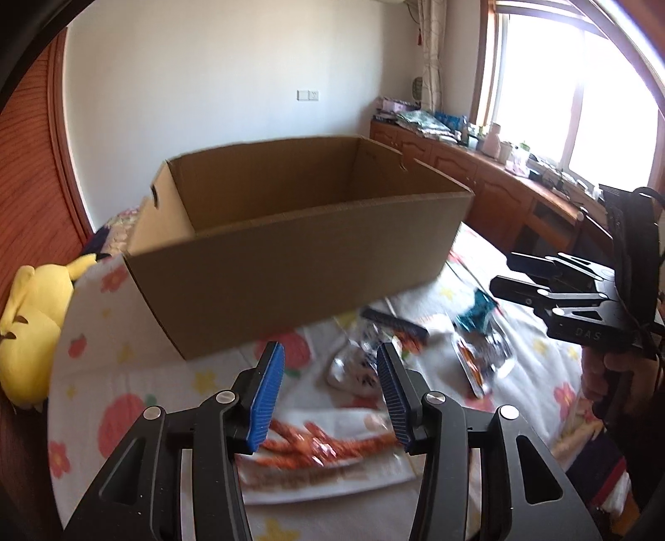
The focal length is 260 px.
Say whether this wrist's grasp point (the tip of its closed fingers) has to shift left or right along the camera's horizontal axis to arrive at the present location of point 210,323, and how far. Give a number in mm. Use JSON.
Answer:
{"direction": "left", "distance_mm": 82}

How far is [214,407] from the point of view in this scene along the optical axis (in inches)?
2.65

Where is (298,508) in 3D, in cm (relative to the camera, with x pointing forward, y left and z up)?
(11.0, 1.8, -12.5)

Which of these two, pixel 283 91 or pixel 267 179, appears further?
pixel 283 91

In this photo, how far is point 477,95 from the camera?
1.087 metres

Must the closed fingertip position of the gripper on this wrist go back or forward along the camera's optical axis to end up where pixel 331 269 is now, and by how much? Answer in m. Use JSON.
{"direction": "forward", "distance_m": 0.053}

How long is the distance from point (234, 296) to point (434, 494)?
15.1cm

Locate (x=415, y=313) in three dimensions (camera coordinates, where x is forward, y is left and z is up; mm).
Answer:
(232, -77, -25)

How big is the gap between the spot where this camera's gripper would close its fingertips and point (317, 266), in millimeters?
66

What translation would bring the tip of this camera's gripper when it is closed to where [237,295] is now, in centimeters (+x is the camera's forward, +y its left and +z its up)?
(3.1, 5.9, 2.9)

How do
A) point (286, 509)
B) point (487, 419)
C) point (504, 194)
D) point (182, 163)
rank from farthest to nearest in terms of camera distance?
point (504, 194) → point (182, 163) → point (286, 509) → point (487, 419)

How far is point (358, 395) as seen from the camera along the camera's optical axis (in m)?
0.170

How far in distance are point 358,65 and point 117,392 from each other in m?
2.000

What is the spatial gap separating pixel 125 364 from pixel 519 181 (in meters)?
1.248

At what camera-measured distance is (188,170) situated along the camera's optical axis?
24.8 centimetres

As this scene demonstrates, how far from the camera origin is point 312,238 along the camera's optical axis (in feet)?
0.517

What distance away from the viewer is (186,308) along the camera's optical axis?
0.149 m

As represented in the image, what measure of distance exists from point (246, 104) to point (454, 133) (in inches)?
49.84

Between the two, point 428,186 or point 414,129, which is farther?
point 414,129

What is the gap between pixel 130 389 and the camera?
160 millimetres

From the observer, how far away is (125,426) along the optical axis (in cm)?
13.4

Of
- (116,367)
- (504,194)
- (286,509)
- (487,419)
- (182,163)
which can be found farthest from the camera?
(504,194)

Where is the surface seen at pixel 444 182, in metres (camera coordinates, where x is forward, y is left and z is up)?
(0.230, -0.111, 0.102)

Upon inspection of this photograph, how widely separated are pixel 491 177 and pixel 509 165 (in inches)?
4.65

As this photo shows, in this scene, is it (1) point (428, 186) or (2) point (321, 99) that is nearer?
(1) point (428, 186)

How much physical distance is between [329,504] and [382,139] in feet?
6.232

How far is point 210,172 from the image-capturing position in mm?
262
